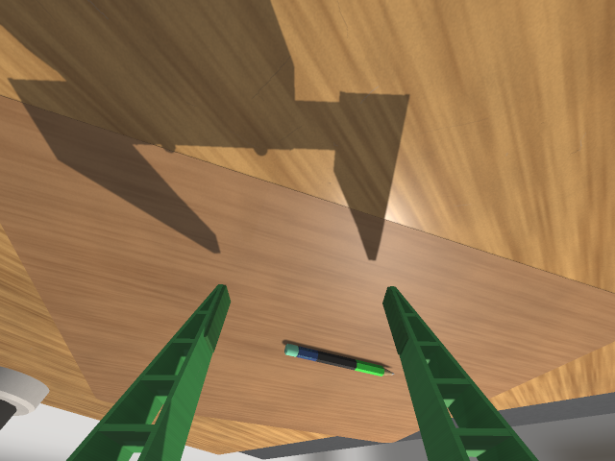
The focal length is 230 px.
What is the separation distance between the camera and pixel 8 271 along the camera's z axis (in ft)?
0.497

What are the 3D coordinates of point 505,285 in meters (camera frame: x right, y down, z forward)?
(0.121, 0.034, 0.143)

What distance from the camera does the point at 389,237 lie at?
0.408ft

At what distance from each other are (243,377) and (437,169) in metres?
0.250

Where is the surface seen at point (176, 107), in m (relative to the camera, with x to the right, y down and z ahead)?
(-0.051, -0.048, 0.091)

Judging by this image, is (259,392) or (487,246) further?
(259,392)

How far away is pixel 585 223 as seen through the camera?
11.5 centimetres

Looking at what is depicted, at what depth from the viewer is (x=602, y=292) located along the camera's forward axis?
0.143 metres

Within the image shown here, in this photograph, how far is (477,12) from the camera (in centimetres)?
7.2

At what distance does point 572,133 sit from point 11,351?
0.428 meters

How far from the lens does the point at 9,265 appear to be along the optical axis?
0.486 feet

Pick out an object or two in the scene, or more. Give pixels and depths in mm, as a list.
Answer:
- pencil (335, 360): 194 mm

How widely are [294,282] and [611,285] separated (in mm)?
191

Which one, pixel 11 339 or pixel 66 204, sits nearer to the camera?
pixel 66 204

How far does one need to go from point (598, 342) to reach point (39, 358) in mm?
481

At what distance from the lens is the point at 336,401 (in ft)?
0.862

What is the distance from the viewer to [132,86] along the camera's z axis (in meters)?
0.087

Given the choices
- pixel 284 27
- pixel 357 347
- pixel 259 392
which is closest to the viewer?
pixel 284 27
